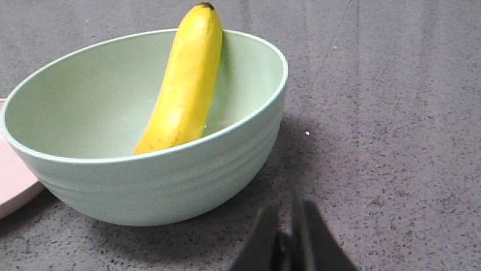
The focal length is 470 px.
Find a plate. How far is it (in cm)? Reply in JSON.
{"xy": [5, 184], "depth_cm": 40.5}
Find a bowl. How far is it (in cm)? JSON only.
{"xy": [75, 117], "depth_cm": 39.0}
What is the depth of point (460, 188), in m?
0.364
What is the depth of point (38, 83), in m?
0.364
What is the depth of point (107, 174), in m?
0.267
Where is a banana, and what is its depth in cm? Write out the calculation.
Location: (179, 117)
Opposite edges: (165, 75), (214, 93)
Apparent span = √((214 − 165)² + (93 − 75)²) = 52 px
True span ≈ 4.2 cm
Depth = focal length × true span ÷ apparent span = 470 × 4.2 ÷ 52 = 38.0 cm
